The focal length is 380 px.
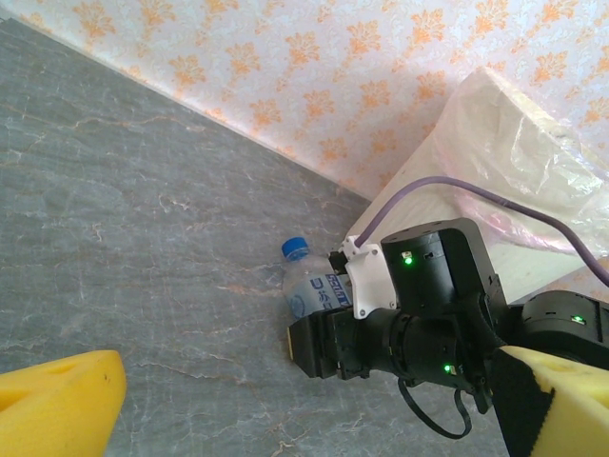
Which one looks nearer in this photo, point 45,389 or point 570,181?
point 45,389

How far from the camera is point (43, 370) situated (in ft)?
0.259

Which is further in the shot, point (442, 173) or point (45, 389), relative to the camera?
point (442, 173)

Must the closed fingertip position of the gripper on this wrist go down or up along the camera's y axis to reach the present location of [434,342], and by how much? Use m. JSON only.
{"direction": "down", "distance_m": 0.049}

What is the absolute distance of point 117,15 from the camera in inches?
21.42

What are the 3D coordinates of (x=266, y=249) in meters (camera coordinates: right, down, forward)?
(-0.043, 0.027, 0.487)

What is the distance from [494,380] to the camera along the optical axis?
91 millimetres

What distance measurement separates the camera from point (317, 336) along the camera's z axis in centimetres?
36.0

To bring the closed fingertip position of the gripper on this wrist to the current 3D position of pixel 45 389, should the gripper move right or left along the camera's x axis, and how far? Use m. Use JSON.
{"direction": "left", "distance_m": 0.050}

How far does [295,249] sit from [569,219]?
11.65 inches

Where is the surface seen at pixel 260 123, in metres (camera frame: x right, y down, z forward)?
(-0.070, -0.188, 0.664)

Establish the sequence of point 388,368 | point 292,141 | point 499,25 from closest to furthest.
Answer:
1. point 388,368
2. point 499,25
3. point 292,141

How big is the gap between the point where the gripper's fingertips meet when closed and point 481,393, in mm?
224

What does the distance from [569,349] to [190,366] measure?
28.9cm

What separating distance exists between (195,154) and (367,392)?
1.267 feet

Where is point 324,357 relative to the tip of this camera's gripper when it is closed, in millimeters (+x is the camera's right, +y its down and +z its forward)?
(22, 87, 261)

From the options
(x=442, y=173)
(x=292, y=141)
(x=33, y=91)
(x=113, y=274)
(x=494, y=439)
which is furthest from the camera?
(x=292, y=141)

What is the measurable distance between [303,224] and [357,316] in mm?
242

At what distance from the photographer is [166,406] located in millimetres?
306

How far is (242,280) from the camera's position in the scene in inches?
17.08

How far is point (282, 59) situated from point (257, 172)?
18.4 cm

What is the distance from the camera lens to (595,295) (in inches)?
32.23

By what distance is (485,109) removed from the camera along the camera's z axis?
1.248 feet

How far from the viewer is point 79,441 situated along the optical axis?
7.8cm

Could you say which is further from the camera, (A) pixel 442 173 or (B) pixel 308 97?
(B) pixel 308 97

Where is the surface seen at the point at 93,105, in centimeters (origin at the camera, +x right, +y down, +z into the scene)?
(-27.0, -16.2, 48.6)

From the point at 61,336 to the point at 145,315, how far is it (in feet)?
0.224
